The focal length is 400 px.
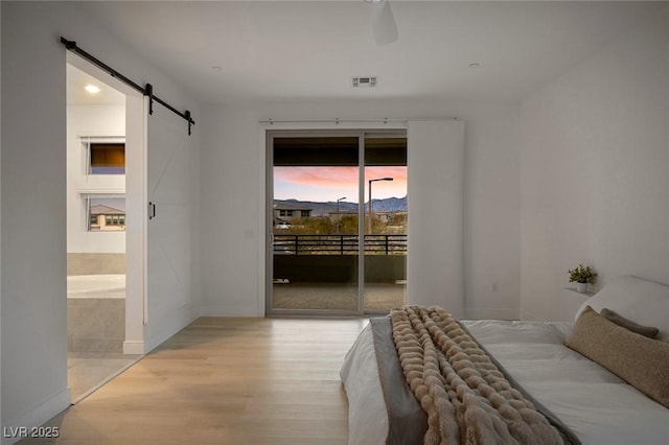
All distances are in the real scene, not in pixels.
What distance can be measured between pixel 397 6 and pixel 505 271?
3.44 meters

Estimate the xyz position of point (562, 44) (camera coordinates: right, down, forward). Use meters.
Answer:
(1.88, -1.47, 3.27)

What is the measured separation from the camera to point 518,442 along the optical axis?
1419 millimetres

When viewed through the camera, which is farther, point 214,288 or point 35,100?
point 214,288

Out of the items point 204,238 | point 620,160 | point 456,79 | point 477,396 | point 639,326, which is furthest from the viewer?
point 204,238

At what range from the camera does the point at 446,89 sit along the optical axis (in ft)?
14.6

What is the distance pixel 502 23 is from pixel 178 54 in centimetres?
269

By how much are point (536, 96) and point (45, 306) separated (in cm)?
490

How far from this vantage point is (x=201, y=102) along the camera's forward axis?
495cm

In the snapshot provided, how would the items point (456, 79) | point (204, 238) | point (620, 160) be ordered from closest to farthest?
1. point (620, 160)
2. point (456, 79)
3. point (204, 238)

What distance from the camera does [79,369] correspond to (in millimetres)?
3264

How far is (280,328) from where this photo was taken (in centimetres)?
445

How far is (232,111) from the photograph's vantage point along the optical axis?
5.02 metres

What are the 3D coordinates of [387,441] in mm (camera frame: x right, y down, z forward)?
(215, 890, 1615)

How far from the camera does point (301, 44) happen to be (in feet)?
10.8

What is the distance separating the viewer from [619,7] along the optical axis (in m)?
2.70

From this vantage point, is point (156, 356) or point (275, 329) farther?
point (275, 329)

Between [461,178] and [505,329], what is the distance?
247 centimetres

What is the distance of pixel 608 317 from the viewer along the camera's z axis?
2387mm

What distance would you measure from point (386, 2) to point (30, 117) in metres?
2.12

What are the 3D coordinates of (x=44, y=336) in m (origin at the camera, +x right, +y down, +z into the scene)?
(-1.76, 0.69, 2.40)

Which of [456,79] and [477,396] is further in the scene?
[456,79]

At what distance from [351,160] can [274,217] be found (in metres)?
1.24
